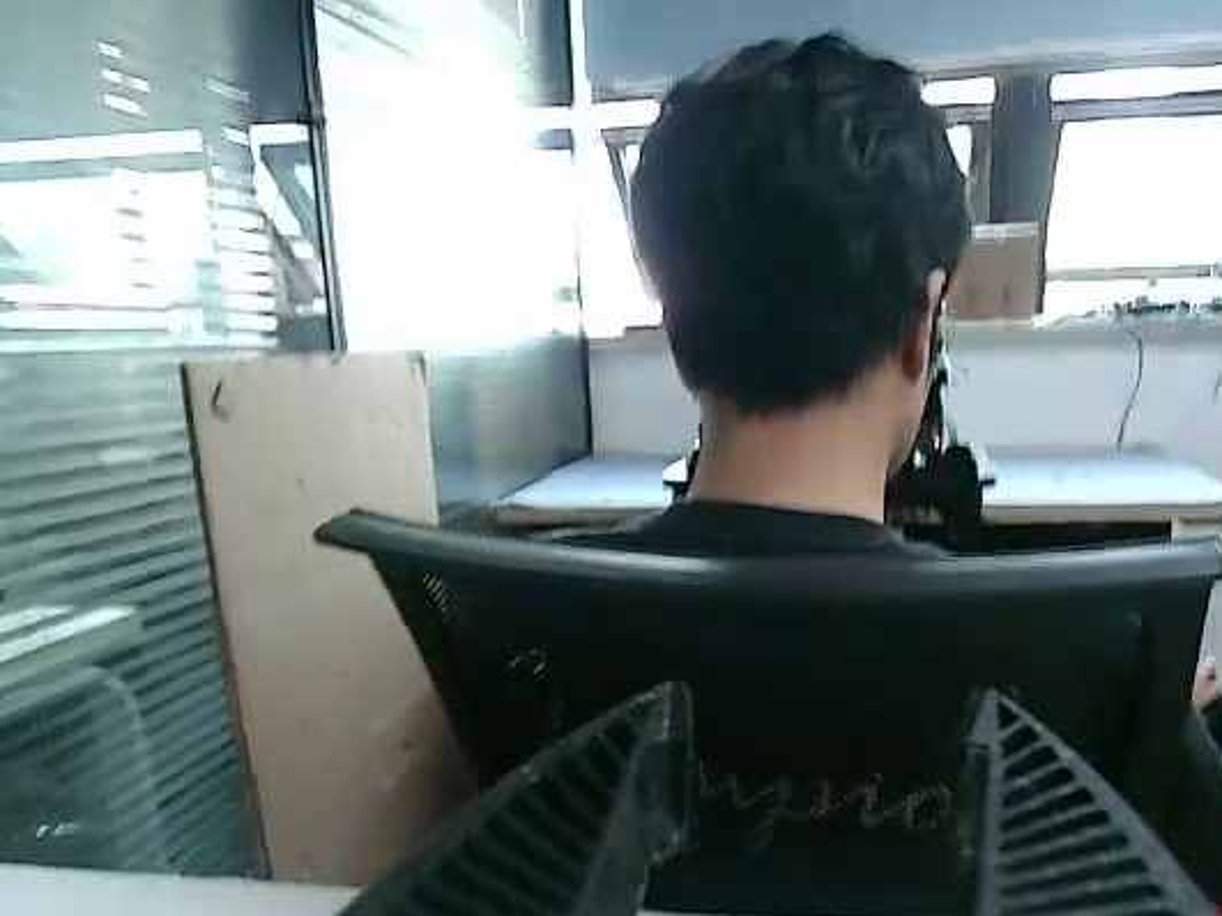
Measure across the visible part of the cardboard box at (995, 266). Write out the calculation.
Physical size ≈ 17.5 cm
Endpoints: (995, 224), (995, 318)
Size in pixels = 318 - 224 = 94 px
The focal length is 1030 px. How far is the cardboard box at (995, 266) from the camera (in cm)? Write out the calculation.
Depth = focal length * physical size / size in pixels = 1030 * 17.5 / 94 = 191.8 cm
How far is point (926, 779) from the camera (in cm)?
56.0
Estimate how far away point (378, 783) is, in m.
1.327
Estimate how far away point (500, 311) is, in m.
1.716
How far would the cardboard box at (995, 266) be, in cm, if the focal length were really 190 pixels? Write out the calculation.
Depth = focal length * physical size / size in pixels = 190 * 17.5 / 94 = 35.4 cm
